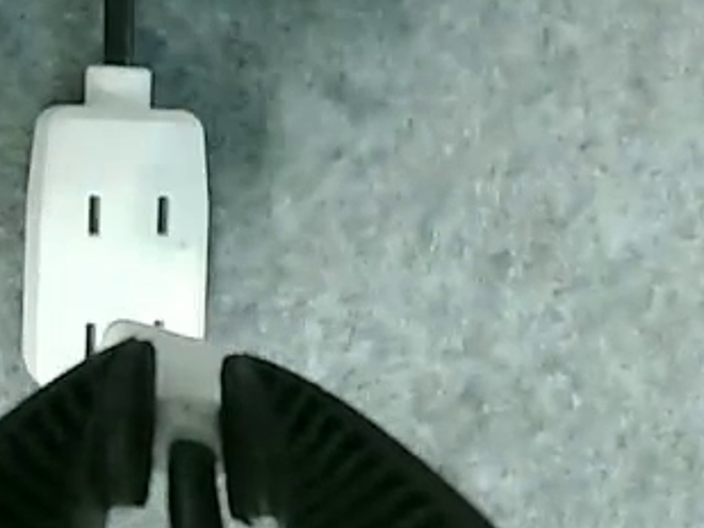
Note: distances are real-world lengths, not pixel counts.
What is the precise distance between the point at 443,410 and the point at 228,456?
0.402 feet

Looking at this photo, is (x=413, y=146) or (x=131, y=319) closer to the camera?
(x=131, y=319)

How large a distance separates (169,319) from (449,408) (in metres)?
0.080

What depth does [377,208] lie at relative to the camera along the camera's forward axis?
215mm

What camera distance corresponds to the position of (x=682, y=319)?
0.264 metres

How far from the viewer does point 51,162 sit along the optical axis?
16.6cm

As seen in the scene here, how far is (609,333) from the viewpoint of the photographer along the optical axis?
0.254 metres

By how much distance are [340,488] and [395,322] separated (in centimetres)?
12.2

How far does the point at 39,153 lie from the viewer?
170 millimetres

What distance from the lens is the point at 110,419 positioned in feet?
0.355

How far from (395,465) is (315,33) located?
0.115 metres

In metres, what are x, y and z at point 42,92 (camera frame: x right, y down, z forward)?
(-0.055, -0.030, 0.178)

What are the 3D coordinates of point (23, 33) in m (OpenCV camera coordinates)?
(-0.057, -0.040, 0.174)

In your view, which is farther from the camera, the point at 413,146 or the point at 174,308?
the point at 413,146

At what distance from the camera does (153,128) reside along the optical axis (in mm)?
173

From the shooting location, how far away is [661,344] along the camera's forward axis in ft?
0.861

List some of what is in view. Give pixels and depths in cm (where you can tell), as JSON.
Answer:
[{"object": "white outlet socket", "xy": [117, 235], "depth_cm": 17.3}, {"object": "white two-prong plug", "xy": [183, 376]}]

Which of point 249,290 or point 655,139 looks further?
point 655,139
